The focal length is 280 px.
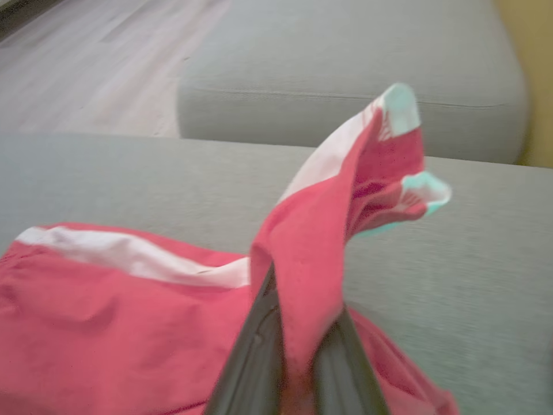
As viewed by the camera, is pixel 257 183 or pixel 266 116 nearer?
pixel 257 183

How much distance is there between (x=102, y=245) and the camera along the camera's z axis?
0.206 metres

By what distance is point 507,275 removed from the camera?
17.4 centimetres

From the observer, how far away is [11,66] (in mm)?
1679

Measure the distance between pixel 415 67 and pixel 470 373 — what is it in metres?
0.406

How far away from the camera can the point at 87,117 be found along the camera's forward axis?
1181mm

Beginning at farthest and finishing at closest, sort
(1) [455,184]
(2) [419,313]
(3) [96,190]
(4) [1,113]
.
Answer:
(4) [1,113] > (3) [96,190] > (1) [455,184] > (2) [419,313]

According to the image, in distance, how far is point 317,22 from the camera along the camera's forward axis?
0.502 metres

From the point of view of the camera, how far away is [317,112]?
1.402ft

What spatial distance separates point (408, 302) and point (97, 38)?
7.008ft

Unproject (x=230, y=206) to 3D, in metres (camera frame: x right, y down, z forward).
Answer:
(-0.039, -0.001, 0.248)

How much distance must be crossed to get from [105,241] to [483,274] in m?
0.263

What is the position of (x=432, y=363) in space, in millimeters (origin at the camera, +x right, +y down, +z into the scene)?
(89, 89, 149)

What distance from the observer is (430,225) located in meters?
0.208

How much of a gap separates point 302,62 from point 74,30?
2108 mm

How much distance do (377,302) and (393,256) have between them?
0.038 meters

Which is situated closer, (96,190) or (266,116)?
(96,190)

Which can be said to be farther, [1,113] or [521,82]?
[1,113]

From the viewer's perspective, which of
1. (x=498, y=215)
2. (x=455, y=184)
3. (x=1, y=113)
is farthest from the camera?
(x=1, y=113)

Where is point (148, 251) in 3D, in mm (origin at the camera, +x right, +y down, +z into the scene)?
(-87, 30, 198)

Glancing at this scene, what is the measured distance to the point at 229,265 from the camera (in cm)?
19.0

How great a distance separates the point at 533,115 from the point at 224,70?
0.467 metres

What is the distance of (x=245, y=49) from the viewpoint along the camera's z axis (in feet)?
1.603
